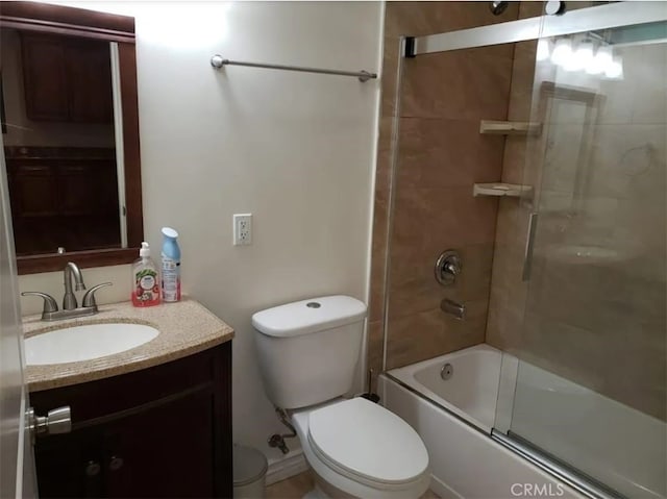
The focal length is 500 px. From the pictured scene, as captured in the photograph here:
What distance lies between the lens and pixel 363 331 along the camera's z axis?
6.87 ft

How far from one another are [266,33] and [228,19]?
14 cm

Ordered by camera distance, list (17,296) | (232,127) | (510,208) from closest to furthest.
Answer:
(17,296)
(232,127)
(510,208)

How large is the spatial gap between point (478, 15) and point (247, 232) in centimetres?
148

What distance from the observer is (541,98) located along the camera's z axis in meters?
2.29

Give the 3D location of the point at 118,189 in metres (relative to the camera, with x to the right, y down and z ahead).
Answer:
(-0.68, -0.19, 1.59)

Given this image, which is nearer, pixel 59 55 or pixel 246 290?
pixel 59 55

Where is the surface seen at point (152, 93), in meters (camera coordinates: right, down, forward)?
(-0.58, -0.50, 1.59)

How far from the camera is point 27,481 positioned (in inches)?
27.5

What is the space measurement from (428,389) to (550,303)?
69 centimetres

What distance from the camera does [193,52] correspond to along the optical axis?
1636 mm

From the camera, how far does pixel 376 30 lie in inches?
79.4

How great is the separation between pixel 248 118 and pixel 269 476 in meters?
1.48

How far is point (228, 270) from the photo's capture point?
1867mm

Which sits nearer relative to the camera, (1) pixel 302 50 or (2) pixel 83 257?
(2) pixel 83 257

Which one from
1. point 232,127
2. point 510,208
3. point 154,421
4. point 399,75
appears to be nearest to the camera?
point 154,421

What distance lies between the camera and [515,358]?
239 cm

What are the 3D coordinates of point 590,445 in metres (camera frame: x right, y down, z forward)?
(1.04, 0.79, 2.03)

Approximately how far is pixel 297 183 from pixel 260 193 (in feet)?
0.53

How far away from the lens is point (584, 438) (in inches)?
80.8

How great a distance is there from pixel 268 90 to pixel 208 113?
0.79 feet

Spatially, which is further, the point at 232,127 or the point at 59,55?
the point at 232,127

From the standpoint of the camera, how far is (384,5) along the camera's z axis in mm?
2008
